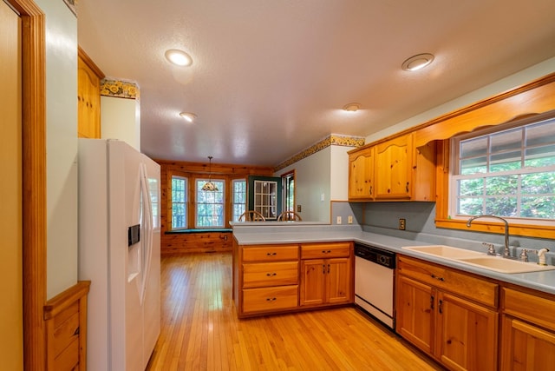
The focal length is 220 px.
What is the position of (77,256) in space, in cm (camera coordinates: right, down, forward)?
(-103, 37, 115)

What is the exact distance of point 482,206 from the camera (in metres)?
2.04

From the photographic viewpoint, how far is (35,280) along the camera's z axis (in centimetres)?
84

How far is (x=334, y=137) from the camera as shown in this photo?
332cm

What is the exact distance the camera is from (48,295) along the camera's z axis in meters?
0.92

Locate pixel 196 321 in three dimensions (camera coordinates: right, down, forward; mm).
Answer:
(-871, 1462, 2387)

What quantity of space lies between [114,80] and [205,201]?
4.79 m

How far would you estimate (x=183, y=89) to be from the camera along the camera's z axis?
2.00 metres

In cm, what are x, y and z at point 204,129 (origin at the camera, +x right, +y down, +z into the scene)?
(-105, -81, 318)

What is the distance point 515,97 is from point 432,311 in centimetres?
165

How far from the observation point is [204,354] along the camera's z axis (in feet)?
6.13

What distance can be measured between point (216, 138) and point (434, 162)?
3.04 m

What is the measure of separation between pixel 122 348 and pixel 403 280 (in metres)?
2.15

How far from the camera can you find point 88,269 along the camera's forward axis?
1.17 meters

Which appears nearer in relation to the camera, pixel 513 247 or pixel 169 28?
pixel 169 28

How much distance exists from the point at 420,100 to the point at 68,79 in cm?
271

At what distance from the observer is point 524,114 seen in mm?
1455

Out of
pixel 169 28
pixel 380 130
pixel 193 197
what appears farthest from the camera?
pixel 193 197

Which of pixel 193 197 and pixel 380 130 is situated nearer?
pixel 380 130

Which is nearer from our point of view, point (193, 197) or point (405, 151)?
point (405, 151)

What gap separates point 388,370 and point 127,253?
205 centimetres

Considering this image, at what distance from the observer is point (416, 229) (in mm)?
2543

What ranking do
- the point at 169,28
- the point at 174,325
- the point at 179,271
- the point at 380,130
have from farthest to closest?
the point at 179,271
the point at 380,130
the point at 174,325
the point at 169,28
